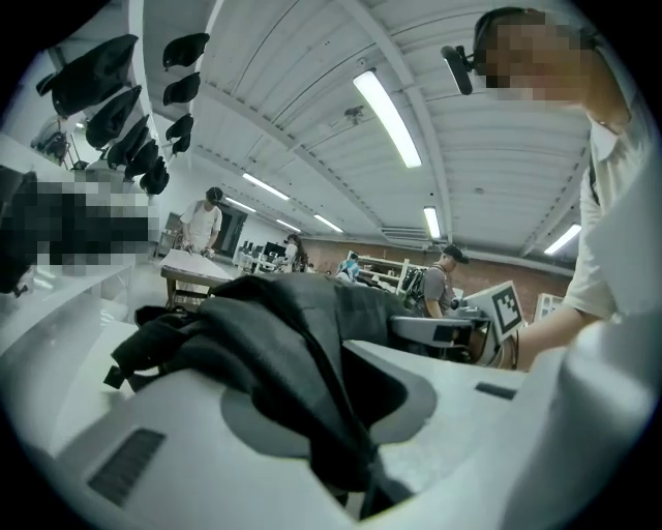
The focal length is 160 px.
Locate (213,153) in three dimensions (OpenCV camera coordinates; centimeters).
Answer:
(-279.6, -266.7, 276.2)

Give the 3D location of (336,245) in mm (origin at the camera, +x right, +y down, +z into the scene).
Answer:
(240, -641, 5369)

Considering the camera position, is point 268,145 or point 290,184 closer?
point 268,145

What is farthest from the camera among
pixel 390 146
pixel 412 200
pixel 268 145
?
pixel 412 200

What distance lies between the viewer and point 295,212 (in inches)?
192.94

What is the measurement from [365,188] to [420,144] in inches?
61.48

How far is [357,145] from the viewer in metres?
1.990

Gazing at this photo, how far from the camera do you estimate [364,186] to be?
2994 mm

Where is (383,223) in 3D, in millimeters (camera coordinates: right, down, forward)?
(1586, -1225, 4407)

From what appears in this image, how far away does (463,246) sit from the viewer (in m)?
3.416

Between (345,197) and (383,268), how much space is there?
7.995 ft

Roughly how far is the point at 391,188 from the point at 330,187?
1.342 metres

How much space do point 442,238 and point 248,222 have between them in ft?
19.945

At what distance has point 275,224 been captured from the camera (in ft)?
16.743

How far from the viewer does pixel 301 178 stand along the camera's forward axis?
328.5 centimetres

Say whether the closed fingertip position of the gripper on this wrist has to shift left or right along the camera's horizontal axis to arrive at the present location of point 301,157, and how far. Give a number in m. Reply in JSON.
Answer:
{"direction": "left", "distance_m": 0.487}

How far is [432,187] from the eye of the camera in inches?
89.07

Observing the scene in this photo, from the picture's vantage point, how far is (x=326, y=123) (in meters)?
1.446

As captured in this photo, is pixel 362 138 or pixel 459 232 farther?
pixel 459 232

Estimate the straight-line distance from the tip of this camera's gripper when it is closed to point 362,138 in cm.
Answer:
254.8

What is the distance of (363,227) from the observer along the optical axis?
472.6cm

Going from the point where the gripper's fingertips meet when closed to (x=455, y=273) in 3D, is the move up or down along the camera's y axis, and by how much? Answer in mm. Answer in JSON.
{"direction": "down", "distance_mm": 205}

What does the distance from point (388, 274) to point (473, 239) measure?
2.543 m

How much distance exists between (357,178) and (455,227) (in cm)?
257.5

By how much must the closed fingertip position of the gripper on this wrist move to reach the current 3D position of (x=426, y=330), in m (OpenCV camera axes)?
(0.102, 0.022, 0.042)

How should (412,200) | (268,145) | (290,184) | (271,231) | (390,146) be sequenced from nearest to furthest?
(390,146), (268,145), (412,200), (290,184), (271,231)
